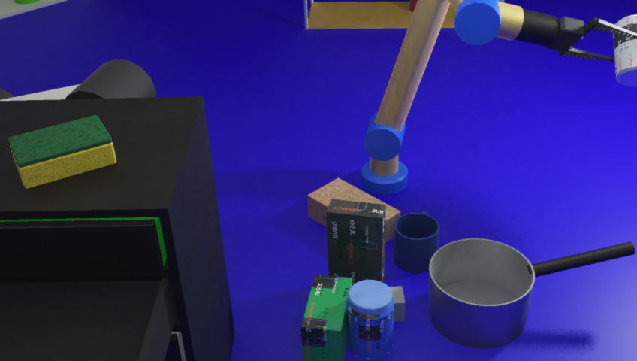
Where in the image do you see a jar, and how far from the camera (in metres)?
[369, 320], 1.164 metres

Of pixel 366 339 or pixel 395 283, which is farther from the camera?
pixel 395 283

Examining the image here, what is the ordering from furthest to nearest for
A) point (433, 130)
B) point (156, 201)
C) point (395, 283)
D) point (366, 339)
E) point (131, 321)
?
1. point (433, 130)
2. point (395, 283)
3. point (366, 339)
4. point (131, 321)
5. point (156, 201)

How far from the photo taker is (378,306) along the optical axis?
1.158 metres

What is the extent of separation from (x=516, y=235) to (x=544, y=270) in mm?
230

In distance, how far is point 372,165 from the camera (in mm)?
1599

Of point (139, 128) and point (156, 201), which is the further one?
point (139, 128)

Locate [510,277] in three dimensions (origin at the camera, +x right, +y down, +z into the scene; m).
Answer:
(0.332, 0.167, 1.318)

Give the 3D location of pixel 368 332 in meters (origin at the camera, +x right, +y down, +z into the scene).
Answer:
(0.077, 0.236, 1.179)

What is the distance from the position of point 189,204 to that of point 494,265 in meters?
0.622

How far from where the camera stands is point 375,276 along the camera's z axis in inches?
51.42

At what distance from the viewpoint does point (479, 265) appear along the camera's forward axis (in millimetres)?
1342

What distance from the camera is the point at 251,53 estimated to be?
2.236 m

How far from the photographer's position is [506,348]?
4.031 ft

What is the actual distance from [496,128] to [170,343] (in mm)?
1128

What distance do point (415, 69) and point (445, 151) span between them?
1.115 ft

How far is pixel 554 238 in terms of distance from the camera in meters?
1.462

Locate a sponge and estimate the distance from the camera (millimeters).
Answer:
(61, 151), 863 millimeters

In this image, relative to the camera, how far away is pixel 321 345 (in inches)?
46.79
